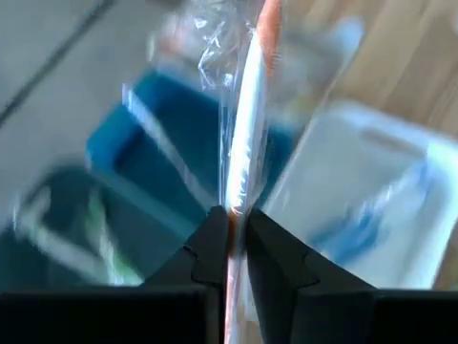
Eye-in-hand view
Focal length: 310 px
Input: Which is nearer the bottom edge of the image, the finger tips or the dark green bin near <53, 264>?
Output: the dark green bin near <53, 264>
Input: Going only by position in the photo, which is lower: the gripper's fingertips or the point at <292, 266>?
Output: the point at <292, 266>
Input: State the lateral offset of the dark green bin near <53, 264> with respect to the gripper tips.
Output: left 17.5 cm
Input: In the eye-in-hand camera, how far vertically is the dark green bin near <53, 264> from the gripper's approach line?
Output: down 14.7 cm
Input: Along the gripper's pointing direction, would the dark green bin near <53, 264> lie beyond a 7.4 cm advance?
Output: yes
